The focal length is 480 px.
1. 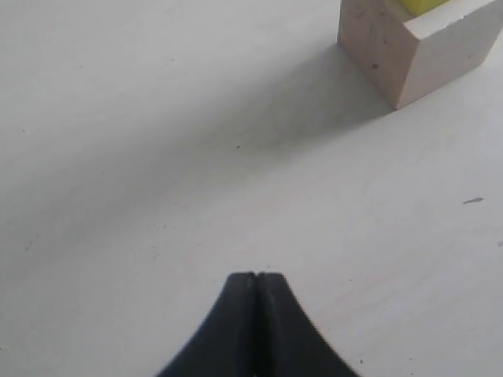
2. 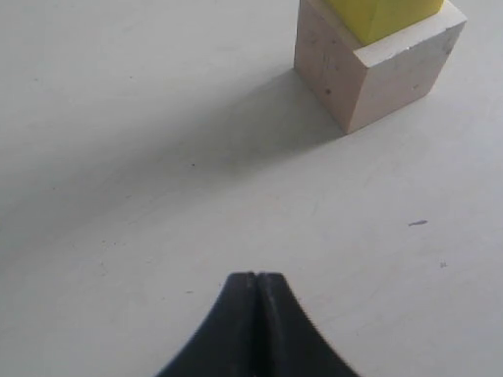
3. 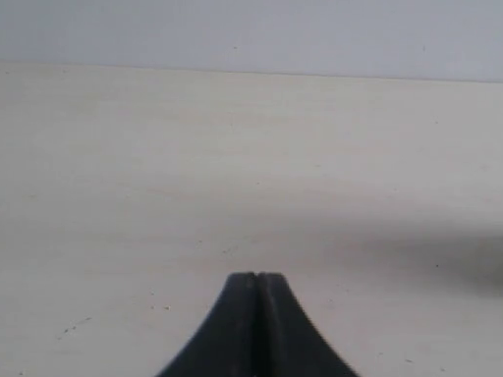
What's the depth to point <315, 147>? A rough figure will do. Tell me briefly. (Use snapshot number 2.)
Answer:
Its depth is about 0.36 m.
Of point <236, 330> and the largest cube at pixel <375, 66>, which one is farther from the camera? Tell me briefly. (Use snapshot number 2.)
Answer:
The farther one is the largest cube at pixel <375, 66>.
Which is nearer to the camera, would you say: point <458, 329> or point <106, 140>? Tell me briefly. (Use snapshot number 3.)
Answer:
Point <458, 329> is closer to the camera.
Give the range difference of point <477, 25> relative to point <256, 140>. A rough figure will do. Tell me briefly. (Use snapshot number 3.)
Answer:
Around 0.09 m deeper.
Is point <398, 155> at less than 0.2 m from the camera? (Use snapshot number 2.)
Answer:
no
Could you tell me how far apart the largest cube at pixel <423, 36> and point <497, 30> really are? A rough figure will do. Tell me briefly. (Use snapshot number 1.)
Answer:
Just about 0.08 m.
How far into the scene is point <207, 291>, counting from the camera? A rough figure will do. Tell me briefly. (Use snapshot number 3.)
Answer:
0.34 m or so.
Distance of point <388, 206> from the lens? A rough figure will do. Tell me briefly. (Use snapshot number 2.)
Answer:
The depth is 0.34 m.
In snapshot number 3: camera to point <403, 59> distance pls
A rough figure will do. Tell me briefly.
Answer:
0.64 m or so.
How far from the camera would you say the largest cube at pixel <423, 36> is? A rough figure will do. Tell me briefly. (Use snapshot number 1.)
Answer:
0.29 m from the camera.
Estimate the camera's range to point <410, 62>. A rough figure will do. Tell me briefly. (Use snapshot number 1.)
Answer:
0.30 m.
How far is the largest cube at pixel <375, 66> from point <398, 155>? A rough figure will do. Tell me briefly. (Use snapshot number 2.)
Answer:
0.08 m
